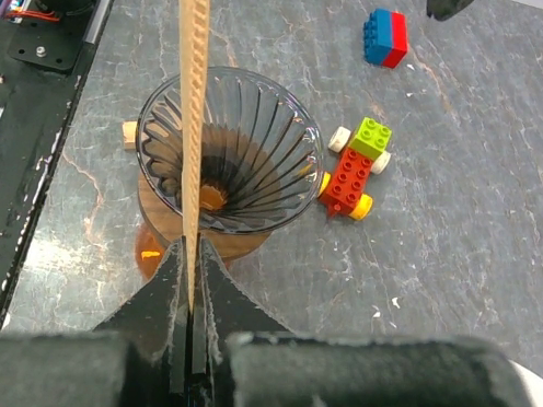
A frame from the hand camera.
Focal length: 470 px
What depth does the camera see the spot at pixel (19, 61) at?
46.0 centimetres
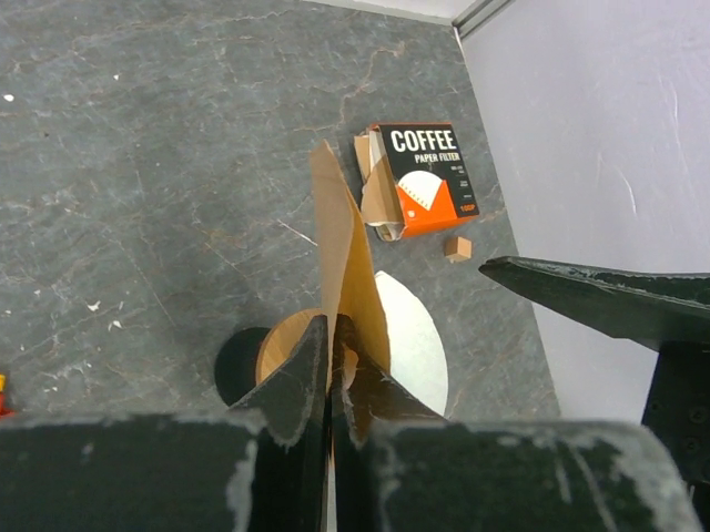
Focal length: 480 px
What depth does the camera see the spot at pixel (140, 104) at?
48.1 centimetres
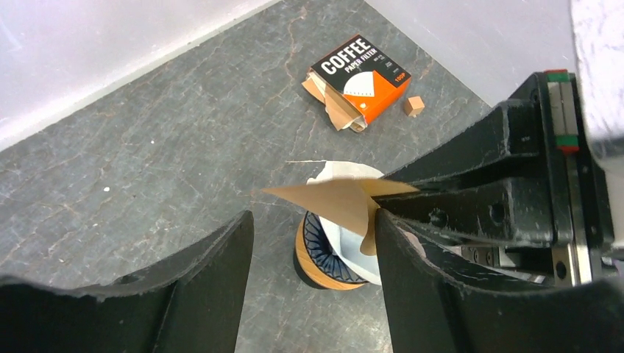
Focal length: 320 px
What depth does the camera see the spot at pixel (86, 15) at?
45.3 centimetres
